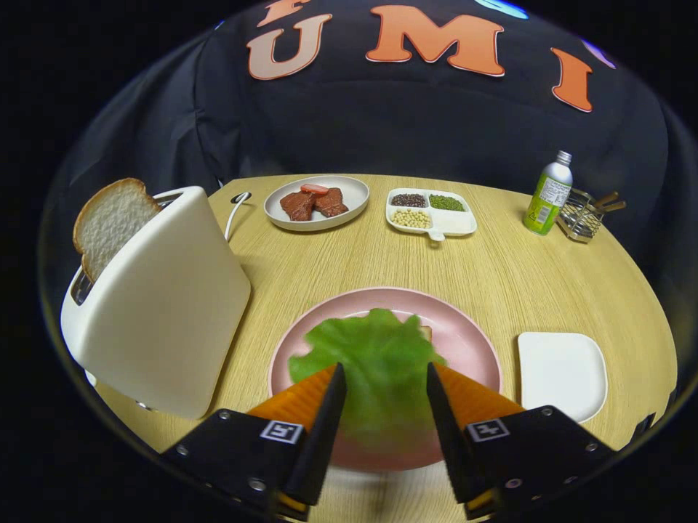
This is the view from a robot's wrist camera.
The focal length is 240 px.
In this image, the depth of the green bottle @ <549, 195> is roughly 0.295 m.
Comparing the greens @ <369, 363> and the pink plate @ <467, 330>, the smaller distance from the camera belongs to the greens.
The table @ <511, 269> and the divided dish @ <456, 221> differ in depth, and the closer of them is the table.
